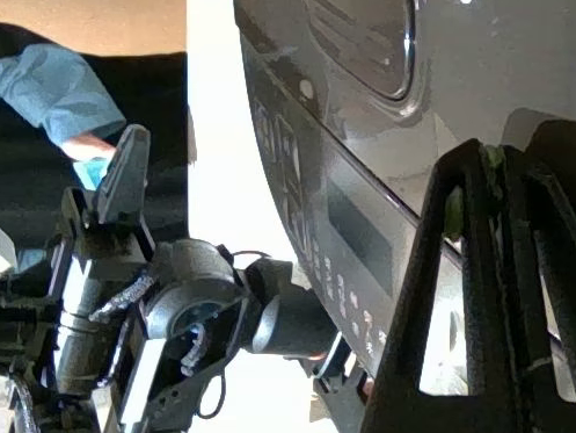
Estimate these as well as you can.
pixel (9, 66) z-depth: 1190 mm
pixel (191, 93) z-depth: 1237 mm
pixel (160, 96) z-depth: 1272 mm
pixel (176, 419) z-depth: 612 mm
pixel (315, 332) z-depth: 599 mm
